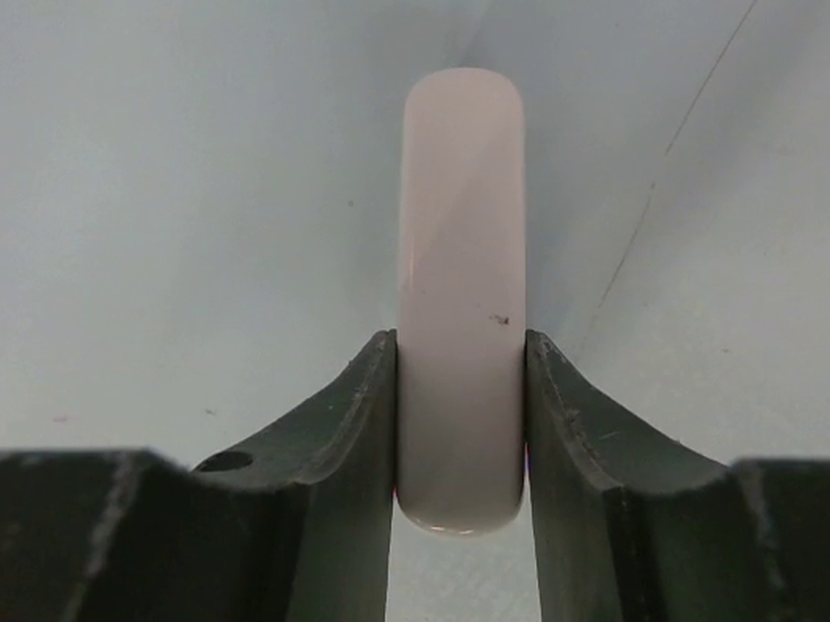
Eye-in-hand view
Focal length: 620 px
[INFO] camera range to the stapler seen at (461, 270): 13.3 centimeters
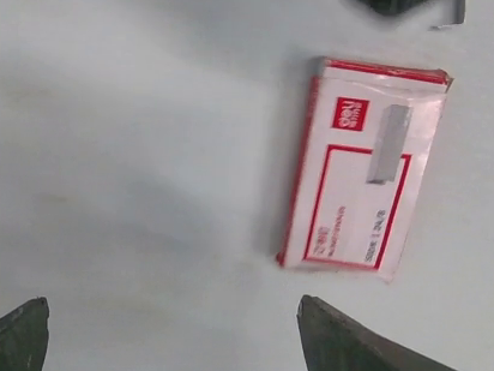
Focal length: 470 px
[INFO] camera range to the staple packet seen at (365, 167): 15.7 centimeters
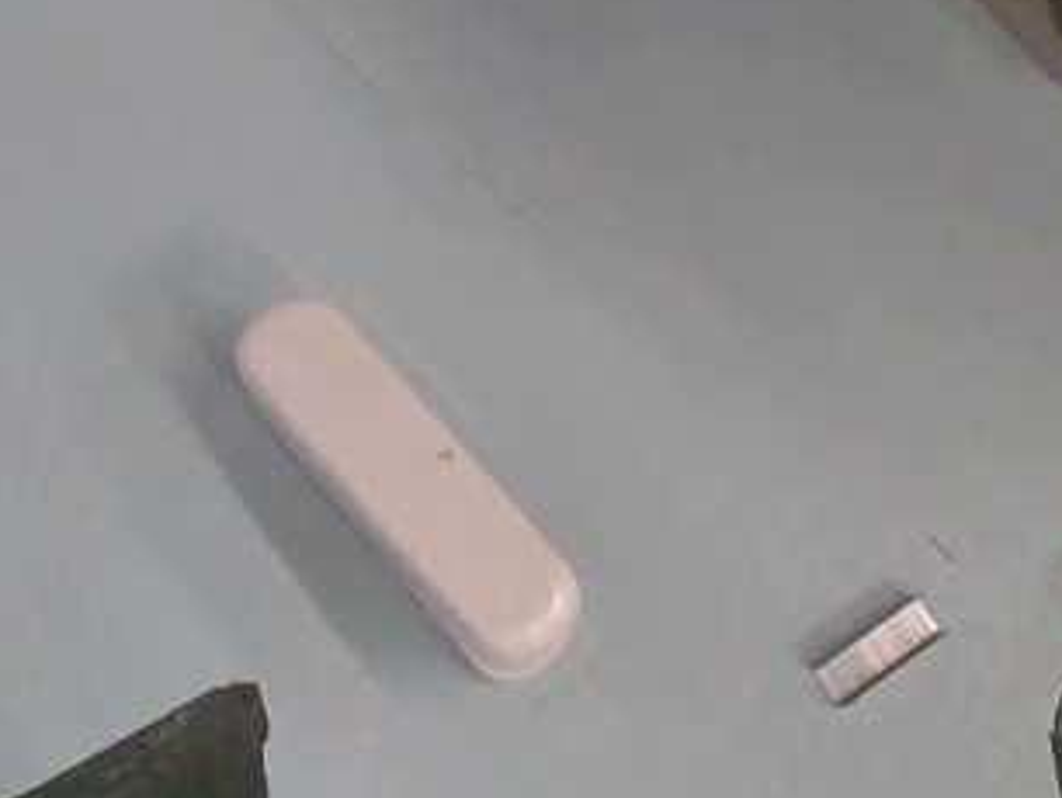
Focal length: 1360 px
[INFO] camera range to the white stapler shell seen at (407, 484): 30.3 centimeters
